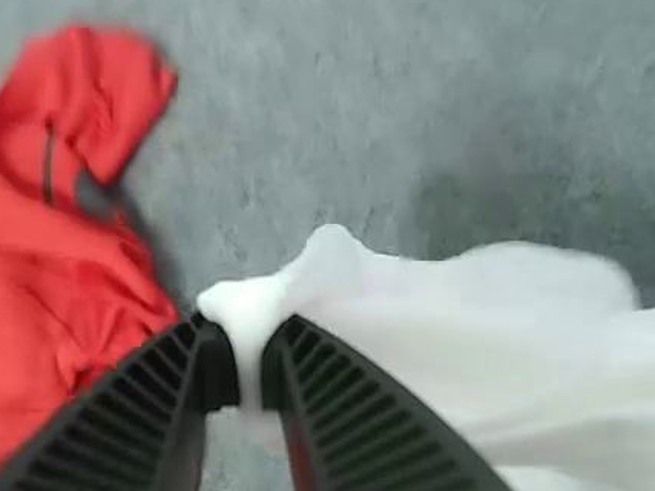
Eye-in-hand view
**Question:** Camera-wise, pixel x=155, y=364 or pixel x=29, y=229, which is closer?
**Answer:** pixel x=155, y=364

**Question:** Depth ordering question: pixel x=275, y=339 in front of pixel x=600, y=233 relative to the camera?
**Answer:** yes

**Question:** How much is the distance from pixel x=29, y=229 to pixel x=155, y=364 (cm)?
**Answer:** about 25.6 cm

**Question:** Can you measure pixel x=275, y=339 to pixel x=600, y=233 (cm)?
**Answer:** about 26.0 cm

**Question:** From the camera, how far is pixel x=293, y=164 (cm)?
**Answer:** about 37.0 cm

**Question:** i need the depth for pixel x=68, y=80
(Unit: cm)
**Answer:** about 36.8 cm

